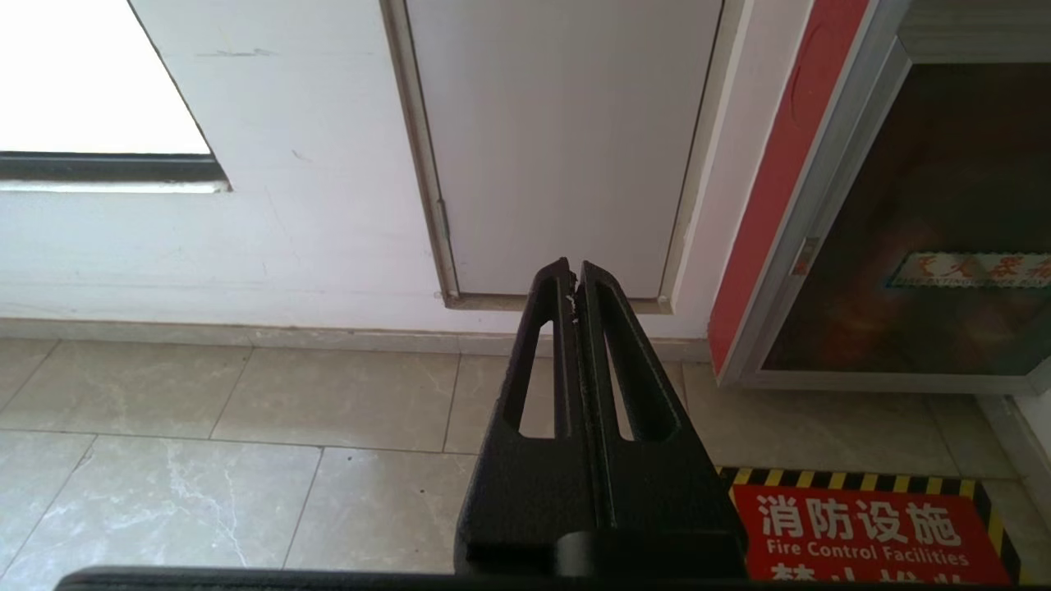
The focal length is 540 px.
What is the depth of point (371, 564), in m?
1.140
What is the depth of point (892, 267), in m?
0.921
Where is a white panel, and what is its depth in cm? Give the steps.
Pixel: (566, 139)
Opposite edges: (433, 149), (690, 149)
Size in the image = 690 − 433 = 257 px
Physical size ≈ 49.5 cm
Distance from the camera = focal length × physical size ÷ size in the image = 540 × 49.5 ÷ 257 = 104.0 cm
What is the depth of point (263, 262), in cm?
127.0
